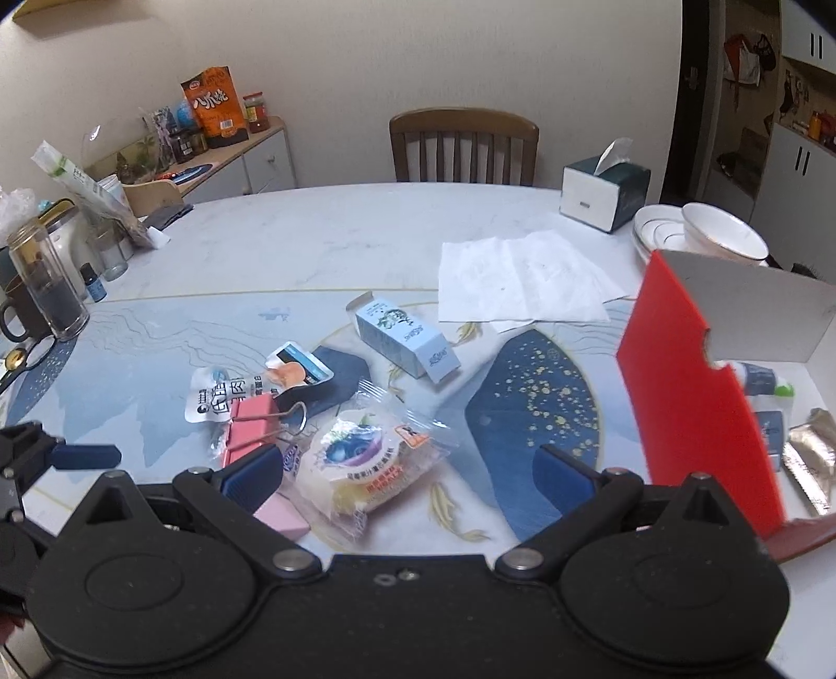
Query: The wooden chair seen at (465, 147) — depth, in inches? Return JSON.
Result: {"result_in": 42.8}
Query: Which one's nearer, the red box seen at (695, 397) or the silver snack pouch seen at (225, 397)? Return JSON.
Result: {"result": "red box"}
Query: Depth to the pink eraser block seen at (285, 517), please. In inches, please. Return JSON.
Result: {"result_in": 8.4}
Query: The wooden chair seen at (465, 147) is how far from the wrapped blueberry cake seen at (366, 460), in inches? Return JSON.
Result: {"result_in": 45.1}
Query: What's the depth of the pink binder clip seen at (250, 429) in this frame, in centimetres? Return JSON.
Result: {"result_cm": 23.0}
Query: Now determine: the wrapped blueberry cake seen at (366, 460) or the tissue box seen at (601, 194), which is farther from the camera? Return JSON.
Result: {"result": "tissue box"}
